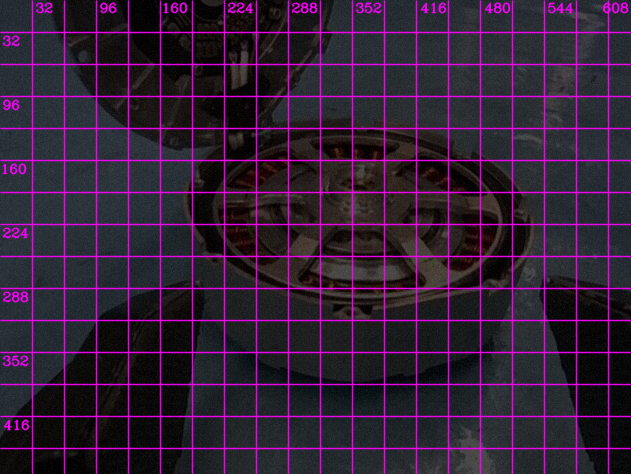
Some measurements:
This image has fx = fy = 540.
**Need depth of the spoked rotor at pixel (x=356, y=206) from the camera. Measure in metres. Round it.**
0.14 metres.

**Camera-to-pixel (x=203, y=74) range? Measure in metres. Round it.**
0.15 metres.

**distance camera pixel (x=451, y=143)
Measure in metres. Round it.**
0.17 metres.

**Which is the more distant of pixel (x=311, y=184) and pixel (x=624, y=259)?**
Pixel (x=624, y=259).

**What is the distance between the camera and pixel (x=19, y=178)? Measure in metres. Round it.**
0.20 metres.

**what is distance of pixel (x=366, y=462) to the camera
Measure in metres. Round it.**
0.12 metres.

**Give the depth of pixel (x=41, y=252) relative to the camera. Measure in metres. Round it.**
0.17 metres.

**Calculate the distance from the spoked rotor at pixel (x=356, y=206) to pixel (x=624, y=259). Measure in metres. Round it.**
0.10 metres.

